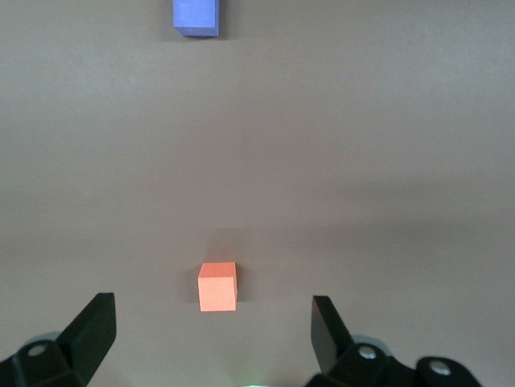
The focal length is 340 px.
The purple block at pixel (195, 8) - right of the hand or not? no
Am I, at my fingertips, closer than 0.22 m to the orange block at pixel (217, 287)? no
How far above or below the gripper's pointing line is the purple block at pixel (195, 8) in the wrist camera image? 0.265 m up
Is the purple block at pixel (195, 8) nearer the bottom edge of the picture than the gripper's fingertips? no
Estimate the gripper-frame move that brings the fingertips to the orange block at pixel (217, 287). 0.021 m left, 0.168 m down, 0.388 m forward
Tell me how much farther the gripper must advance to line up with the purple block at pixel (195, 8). 0.348 m
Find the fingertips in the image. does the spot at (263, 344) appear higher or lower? lower
